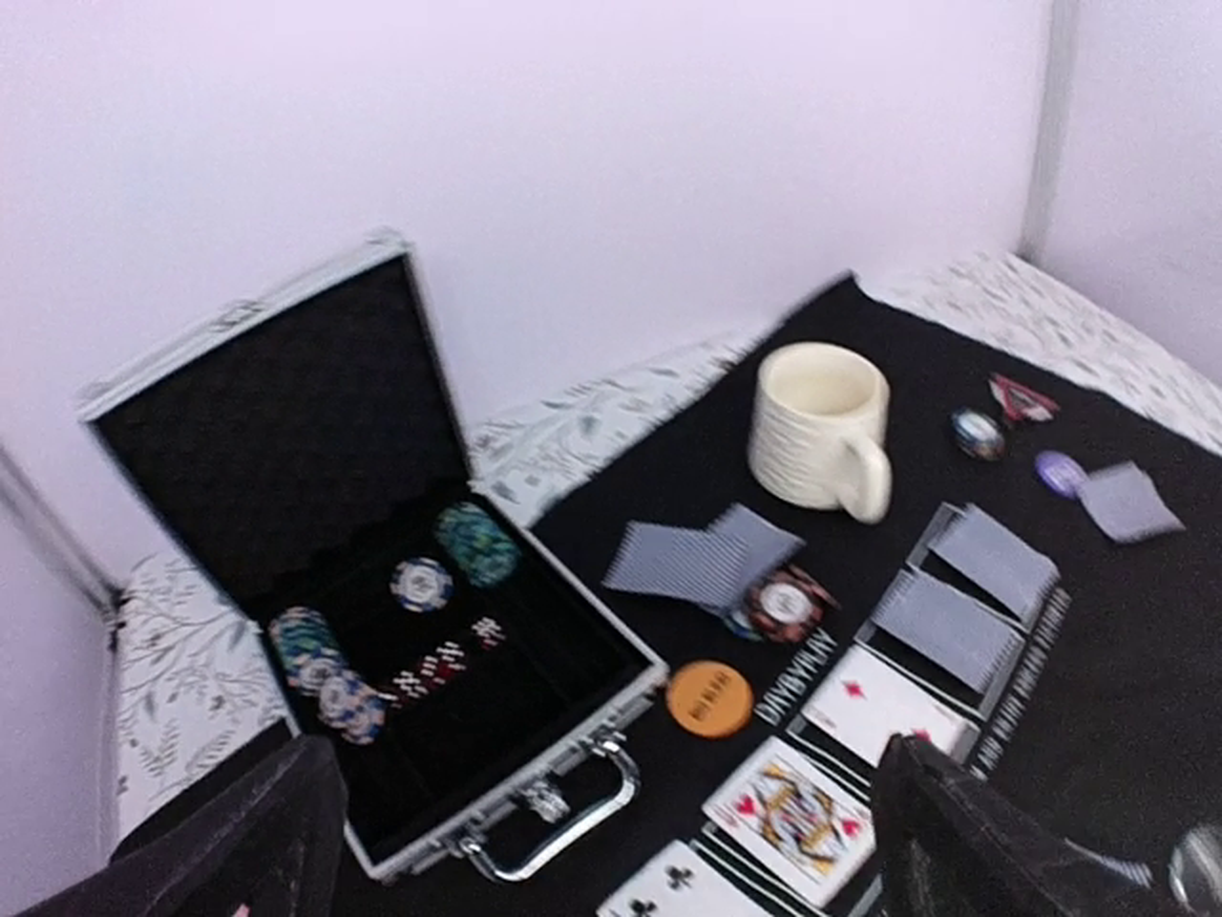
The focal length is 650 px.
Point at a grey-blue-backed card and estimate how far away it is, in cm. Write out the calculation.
Position in the image: (694, 564)
Opposite edges: (618, 553), (740, 574)
Size in pixels = sqrt((740 - 618)^2 + (574 - 553)^2) = 124 px
True size ≈ 8.8 cm
Depth = focal length * true size / size in pixels = 650 * 8.8 / 124 = 46.1 cm
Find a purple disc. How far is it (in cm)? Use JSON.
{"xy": [1058, 469], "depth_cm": 45.7}
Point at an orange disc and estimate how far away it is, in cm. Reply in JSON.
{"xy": [711, 698], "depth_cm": 36.5}
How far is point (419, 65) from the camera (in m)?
0.390
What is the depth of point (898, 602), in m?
0.396
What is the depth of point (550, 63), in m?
0.427
